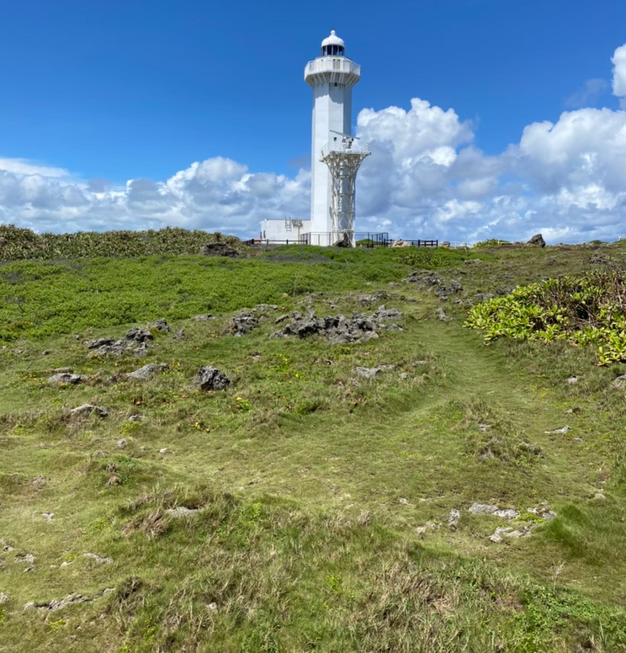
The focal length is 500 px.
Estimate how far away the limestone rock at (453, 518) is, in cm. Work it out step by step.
Opposite edges: (456, 509), (450, 528)
True size ≈ 29.6 cm
Size in the image = sqrt((456 - 450)^2 + (528 - 509)^2) = 20 px
Distance = focal length * true size / size in the image = 500 * 29.6 / 20 = 740.0 cm
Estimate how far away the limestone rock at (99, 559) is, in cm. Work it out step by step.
Opposite edges: (83, 554), (112, 562)
True size ≈ 37.9 cm
Size in the image = sqrt((112 - 83)^2 + (562 - 554)^2) = 30 px
Distance = focal length * true size / size in the image = 500 * 37.9 / 30 = 631.7 cm
